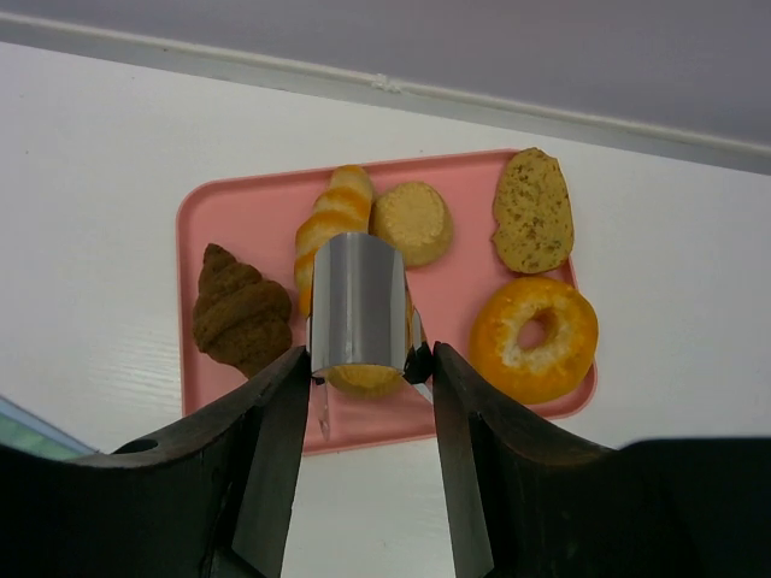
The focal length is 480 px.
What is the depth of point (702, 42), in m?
0.345
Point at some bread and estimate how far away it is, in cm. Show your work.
Position in the image: (531, 205)
Edge pixels: (493, 210), (570, 210)
Apparent size = 570 - 493 = 77 px
Actual size: about 6.1 cm
Distance from the camera = focal length * actual size / apparent size = 480 * 6.1 / 77 = 38.0 cm
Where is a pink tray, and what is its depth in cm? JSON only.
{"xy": [253, 216], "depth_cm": 38.4}
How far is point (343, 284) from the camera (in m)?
0.126
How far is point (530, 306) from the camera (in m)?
0.340
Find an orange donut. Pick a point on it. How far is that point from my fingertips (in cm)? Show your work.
Where the fingertips would meet: pixel (371, 354), depth: about 14.9 cm
Orange donut: pixel (536, 373), depth: about 32.5 cm
Ahead = object depth - fingertip depth = 32.5 - 14.9 = 17.6 cm
Right of the fingertips: about 10.7 cm
Down from the fingertips: about 3.7 cm
Distance = sqrt(ahead^2 + right^2 + down^2) = sqrt(17.6^2 + 10.7^2 + 3.7^2) = 20.9 cm
